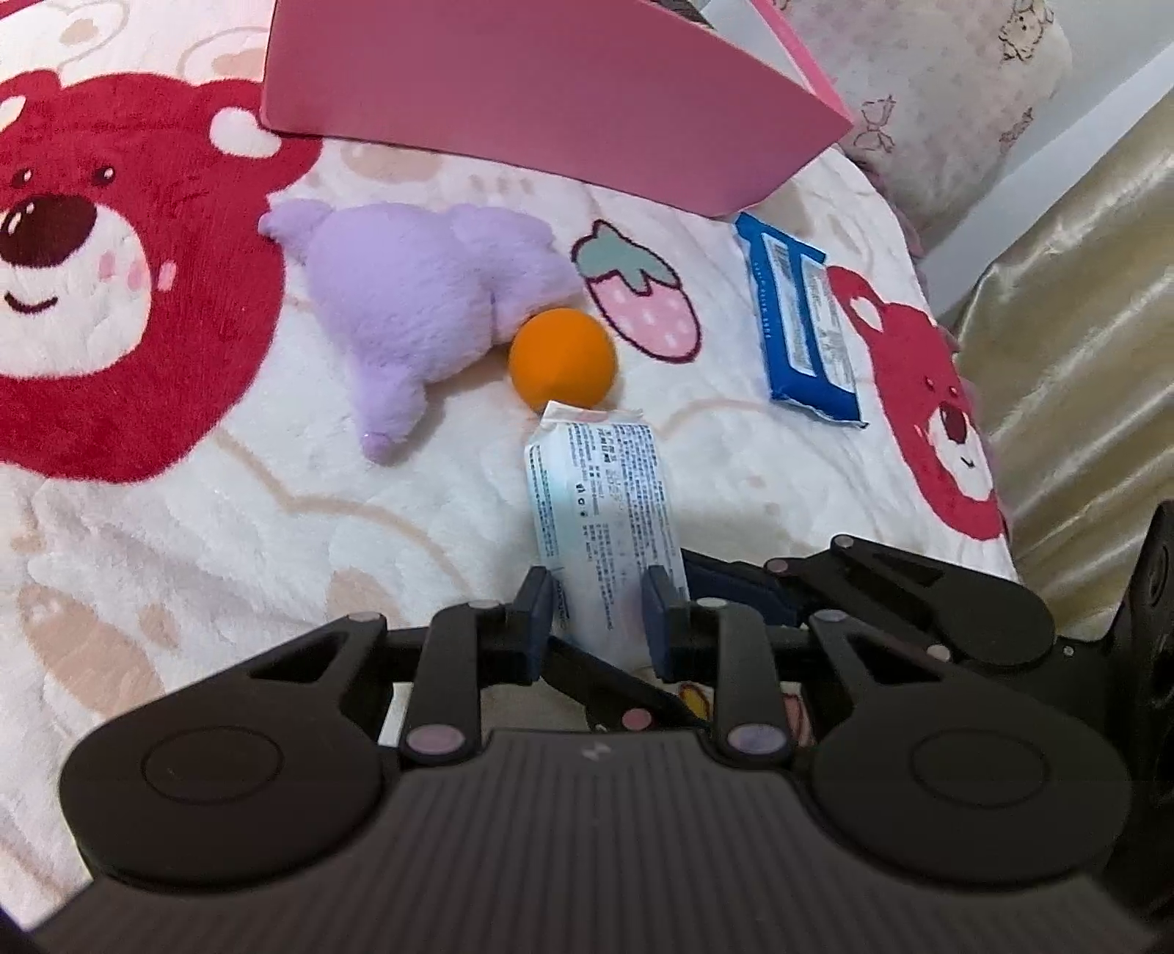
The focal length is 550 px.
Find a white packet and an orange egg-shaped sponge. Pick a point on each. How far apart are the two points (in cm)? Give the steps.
White packet: pixel (593, 465), depth ≈ 16.9 cm
Orange egg-shaped sponge: pixel (560, 356), depth ≈ 18.5 cm
Gap in the image plane ≈ 3.9 cm
Depth gap = 18.5 - 16.9 = 1.6 cm
Distance = sqrt(gap in the image plane^2 + depth gap^2) = sqrt(3.9^2 + 1.6^2) = 4.2 cm
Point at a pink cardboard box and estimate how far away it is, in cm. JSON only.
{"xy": [617, 94], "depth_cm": 21.3}
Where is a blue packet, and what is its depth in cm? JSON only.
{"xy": [805, 349], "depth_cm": 29.3}
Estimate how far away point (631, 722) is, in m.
0.13
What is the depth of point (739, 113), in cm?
22.9
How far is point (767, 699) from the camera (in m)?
0.07
